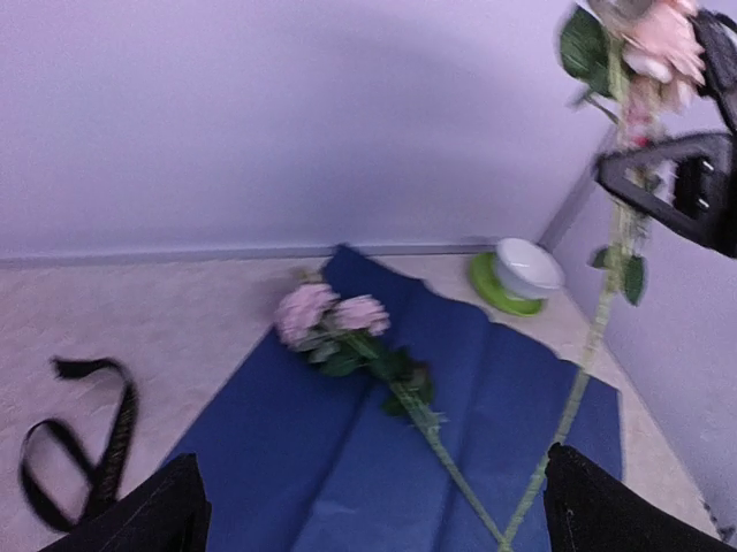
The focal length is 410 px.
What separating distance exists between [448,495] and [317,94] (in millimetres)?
469

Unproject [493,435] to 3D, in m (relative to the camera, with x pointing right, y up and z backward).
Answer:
(0.149, -0.191, -0.449)

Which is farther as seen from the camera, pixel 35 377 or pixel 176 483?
pixel 35 377

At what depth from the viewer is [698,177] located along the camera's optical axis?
163mm

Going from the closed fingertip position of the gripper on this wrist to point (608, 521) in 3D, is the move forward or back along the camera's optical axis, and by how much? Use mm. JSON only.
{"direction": "back", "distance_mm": 33}

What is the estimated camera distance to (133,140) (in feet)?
1.286

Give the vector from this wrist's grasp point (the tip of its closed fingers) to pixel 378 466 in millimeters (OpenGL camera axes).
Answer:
(8, -140, -285)

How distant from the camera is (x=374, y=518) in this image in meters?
0.338

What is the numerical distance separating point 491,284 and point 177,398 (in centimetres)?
49.3

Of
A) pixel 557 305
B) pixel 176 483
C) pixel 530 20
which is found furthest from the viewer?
pixel 557 305

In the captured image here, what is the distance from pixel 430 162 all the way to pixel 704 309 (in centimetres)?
54.6

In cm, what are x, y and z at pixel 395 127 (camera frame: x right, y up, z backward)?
(3.5, 19.9, -51.5)

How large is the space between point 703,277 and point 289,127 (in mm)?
705

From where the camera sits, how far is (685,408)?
1.851ft

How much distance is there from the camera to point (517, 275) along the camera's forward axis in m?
0.603

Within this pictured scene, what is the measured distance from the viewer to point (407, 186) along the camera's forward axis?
1.966 feet

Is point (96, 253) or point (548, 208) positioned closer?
point (96, 253)

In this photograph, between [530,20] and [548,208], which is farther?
[548,208]

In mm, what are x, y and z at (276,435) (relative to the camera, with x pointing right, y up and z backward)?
(-92, -157, -377)

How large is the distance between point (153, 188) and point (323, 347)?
0.284 meters

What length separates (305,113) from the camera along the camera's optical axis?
1.495ft

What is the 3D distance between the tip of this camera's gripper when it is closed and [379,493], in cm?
31.0

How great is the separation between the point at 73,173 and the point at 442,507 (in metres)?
0.556

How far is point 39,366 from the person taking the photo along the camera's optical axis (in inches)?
12.90

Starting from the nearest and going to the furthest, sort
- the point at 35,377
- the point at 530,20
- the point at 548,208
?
the point at 35,377
the point at 530,20
the point at 548,208

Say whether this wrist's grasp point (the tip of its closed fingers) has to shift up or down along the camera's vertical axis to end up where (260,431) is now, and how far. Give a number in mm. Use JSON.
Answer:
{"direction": "down", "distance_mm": 103}

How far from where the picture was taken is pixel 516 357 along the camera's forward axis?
55.9 cm
